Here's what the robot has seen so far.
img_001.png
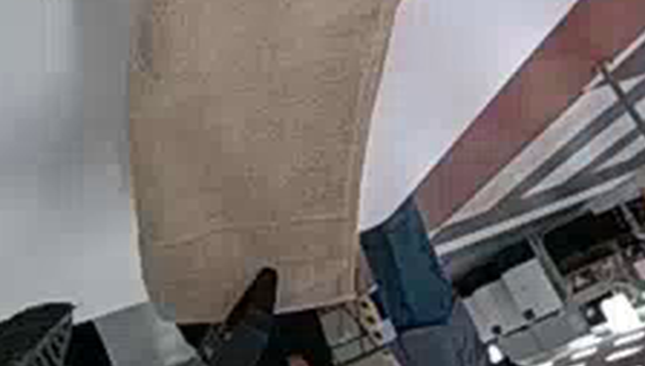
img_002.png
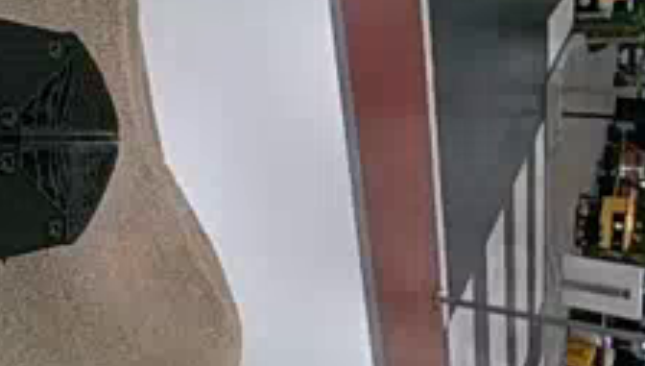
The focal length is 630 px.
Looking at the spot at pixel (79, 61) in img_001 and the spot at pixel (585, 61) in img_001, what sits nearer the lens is the spot at pixel (79, 61) in img_001.
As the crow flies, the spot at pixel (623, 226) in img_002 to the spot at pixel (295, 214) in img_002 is 9.3 m.
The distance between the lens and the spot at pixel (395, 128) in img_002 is 2.8 m.
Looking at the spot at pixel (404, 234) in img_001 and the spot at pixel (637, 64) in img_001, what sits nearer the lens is the spot at pixel (404, 234) in img_001.
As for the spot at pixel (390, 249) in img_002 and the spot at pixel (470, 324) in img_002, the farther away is the spot at pixel (470, 324) in img_002.
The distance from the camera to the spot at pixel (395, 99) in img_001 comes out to 0.6 m.
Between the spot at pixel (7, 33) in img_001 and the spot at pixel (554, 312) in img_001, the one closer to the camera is the spot at pixel (7, 33) in img_001.
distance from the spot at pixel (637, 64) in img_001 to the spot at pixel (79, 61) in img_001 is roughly 4.0 m
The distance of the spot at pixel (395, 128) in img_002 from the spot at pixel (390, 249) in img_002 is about 0.6 m.
